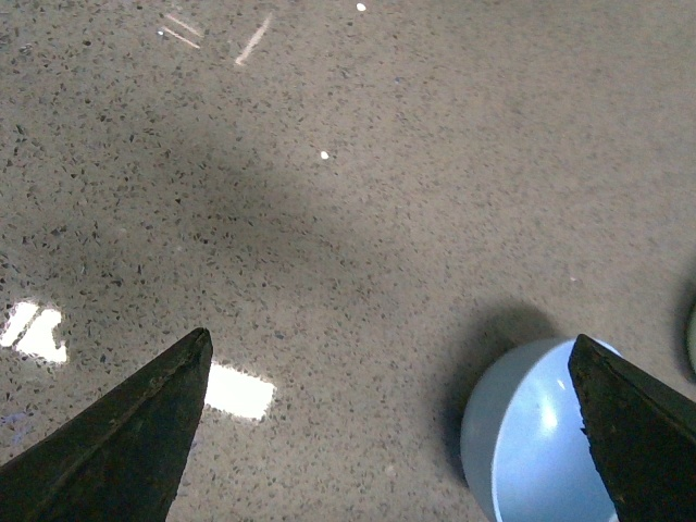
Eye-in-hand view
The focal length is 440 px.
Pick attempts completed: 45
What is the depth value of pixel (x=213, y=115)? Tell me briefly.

Pixel (x=213, y=115) has a depth from the camera of 20.9 cm.

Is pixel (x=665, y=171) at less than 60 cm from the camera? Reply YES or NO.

YES

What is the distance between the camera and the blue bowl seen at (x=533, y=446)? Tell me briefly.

The blue bowl seen at (x=533, y=446) sits 29.7 cm from the camera.

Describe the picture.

Two black gripper fingers reach over a speckled grey-brown surface with bright reflections, with a light blue round container at the lower right and part of another object at the right edge.

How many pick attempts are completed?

45 pick attempts

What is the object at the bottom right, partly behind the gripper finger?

It is a light blue, round container that looks like a bowl or cup.

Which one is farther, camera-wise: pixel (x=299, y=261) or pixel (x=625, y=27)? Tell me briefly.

Out of pixel (x=299, y=261) and pixel (x=625, y=27), the one further from the camera is pixel (x=625, y=27).

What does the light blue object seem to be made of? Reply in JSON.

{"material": "plastic"}

